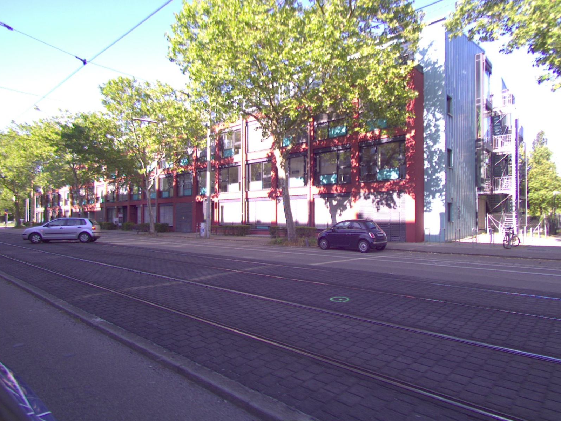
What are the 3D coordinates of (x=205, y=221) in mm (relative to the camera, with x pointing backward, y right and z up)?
(-32015, -6793, -985)

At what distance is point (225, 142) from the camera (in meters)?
33.0

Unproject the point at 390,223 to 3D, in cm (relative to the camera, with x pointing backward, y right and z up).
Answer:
(-2101, 667, -76)

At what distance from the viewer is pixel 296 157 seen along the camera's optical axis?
86.9ft

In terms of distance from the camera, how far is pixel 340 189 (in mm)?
23459

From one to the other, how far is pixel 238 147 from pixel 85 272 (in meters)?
26.0

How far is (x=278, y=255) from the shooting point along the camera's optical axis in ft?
48.3

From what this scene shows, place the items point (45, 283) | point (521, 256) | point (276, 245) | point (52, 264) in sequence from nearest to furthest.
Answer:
point (45, 283)
point (52, 264)
point (521, 256)
point (276, 245)

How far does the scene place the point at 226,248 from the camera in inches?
778

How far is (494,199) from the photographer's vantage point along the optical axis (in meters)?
31.9

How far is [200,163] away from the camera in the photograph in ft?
115

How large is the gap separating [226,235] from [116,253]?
50.0ft

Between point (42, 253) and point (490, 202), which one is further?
point (490, 202)

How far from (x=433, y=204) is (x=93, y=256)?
58.5ft

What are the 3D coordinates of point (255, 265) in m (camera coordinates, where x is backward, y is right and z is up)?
(-10.15, -0.71, -1.54)

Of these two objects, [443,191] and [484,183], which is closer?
[443,191]

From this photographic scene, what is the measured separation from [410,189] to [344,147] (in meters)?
5.44

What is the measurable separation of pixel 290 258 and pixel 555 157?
136ft

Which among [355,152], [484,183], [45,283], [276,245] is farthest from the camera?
[484,183]

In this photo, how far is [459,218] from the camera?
22.0 meters

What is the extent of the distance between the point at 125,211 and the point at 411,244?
40.2m

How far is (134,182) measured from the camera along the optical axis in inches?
1444

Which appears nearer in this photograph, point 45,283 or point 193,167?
point 45,283
